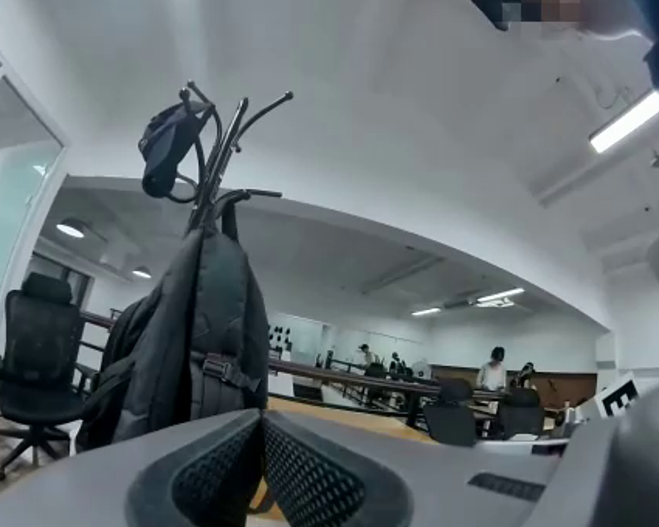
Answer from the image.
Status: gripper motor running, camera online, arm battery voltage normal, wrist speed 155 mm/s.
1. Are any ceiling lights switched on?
Yes, several are on.
2. What's the depth to point (475, 265)? Report lengths in feet.
Approx. 7.6ft.
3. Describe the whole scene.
This is an indoor workspace with white walls and a white ceiling. A dark backpack and a cap hang on a black coat stand near the front, with an empty office chair to the left. Farther back there are desks, more dark chairs and a few people.
4. how far point (64, 174) from the backpack at (211, 327)
Report lengths in feet.
Approx. 8.2ft.
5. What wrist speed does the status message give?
The wrist speed is 155 mm/s.
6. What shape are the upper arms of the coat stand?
Curved, with rounded tips.
7. Depth reading at the backpack at (211, 327)? Report lengths in feet.
Approx. 0.9ft.
